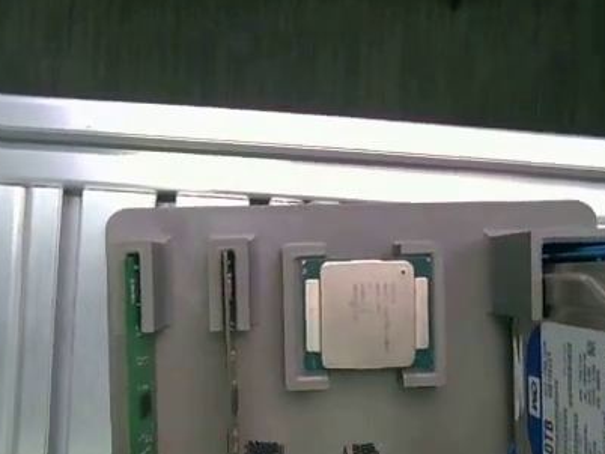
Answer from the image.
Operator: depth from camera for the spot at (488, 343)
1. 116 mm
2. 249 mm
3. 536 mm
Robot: 2
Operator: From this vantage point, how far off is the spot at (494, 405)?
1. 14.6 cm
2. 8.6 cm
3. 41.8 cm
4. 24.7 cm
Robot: 4
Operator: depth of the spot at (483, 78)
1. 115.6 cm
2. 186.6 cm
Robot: 1
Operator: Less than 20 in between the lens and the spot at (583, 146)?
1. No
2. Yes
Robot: 2
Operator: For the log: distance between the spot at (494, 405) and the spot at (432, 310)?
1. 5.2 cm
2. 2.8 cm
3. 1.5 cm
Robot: 1
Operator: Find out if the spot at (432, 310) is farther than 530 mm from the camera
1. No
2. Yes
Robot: 1
